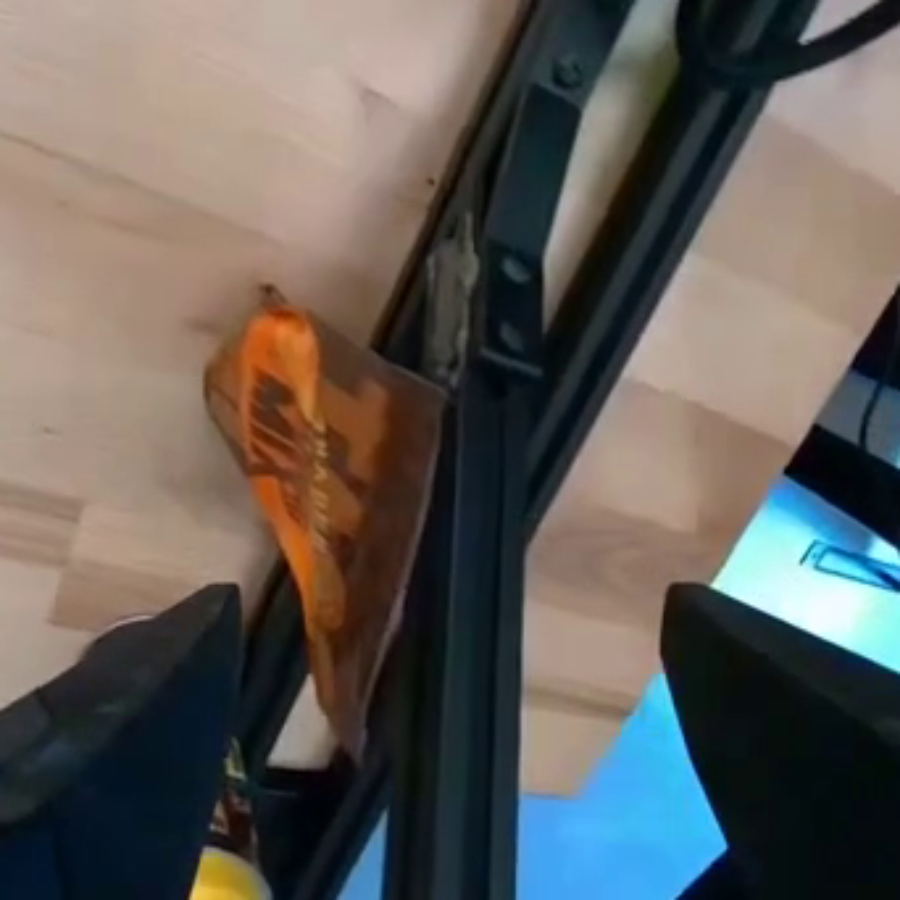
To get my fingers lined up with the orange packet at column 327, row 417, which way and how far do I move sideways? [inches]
Just about 0.9 in left.
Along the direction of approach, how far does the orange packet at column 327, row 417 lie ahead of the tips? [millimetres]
The orange packet at column 327, row 417: 75 mm.
